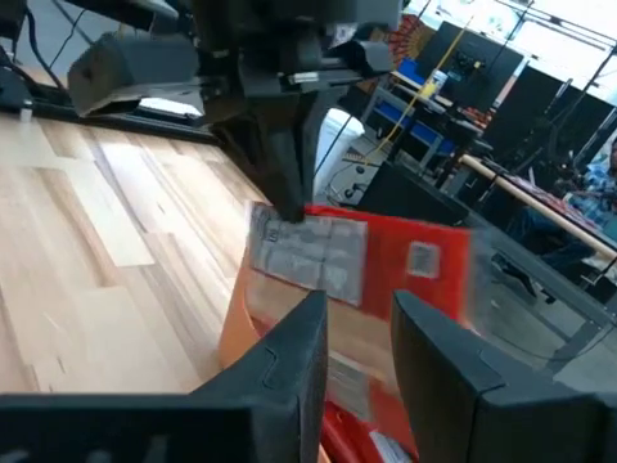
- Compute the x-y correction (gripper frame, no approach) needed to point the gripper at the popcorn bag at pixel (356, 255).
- Right 0.2 inches, down 1.1 inches.
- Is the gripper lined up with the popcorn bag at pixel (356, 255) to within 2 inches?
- Yes.
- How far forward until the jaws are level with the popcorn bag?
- Roughly 3.7 inches.
